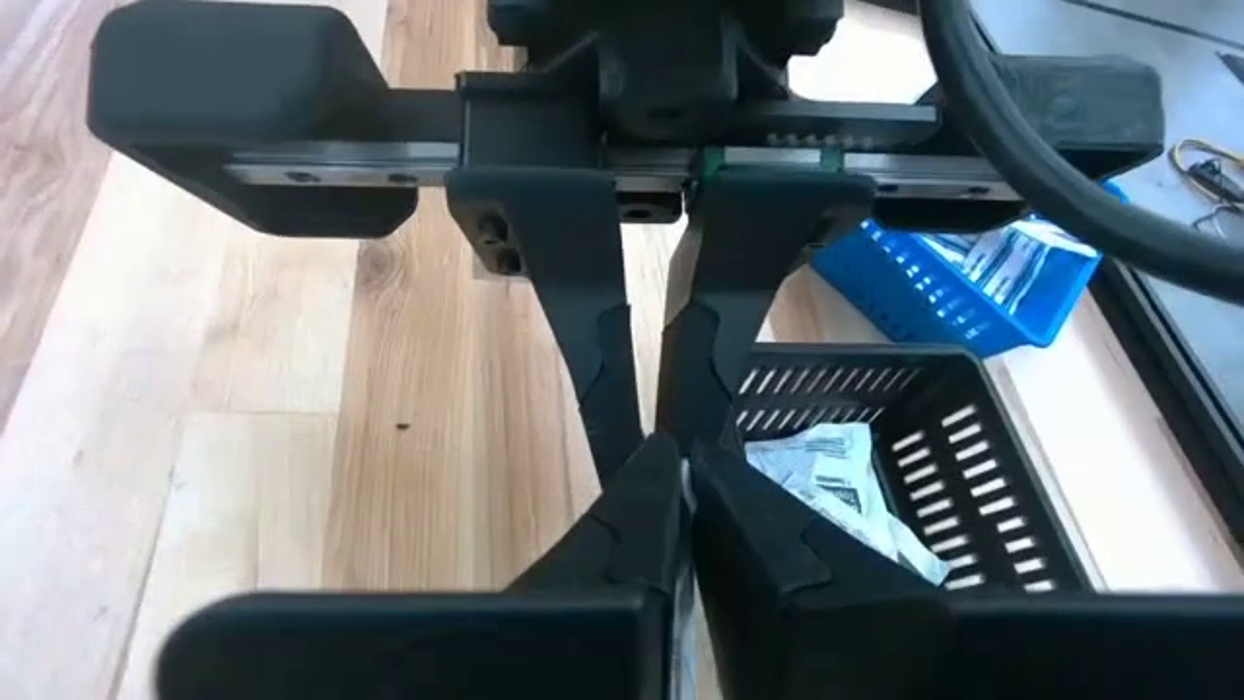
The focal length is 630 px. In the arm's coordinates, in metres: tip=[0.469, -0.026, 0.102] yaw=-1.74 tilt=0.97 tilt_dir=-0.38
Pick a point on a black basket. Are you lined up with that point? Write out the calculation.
Black basket: at (957, 432)
Where the gripper would land if lowered straight down: (558, 595)
Gap right in the image ≈ 0.139 m
Gap up in the image ≈ 0.058 m
Image right, in the arm's axes = (cos(yaw), sin(yaw)) = (cos(-1.74), sin(-1.74)) = (-0.168, -0.986)
Image up, in the arm's axes = (-sin(yaw), cos(yaw)) = (0.986, -0.168)
Move = gap right · image right + gap up · image up = 0.139 · (-0.168, -0.986) + 0.058 · (0.986, -0.168) = (0.034, -0.147) m
Goal = tip + move = (0.469, -0.026) + (0.034, -0.147) = (0.503, -0.173) m
Length of the move = √(0.034² + (-0.147)²) = 0.151 m
Lined up (within 0.02 m)? 0.151 ≥ 0.02, so no
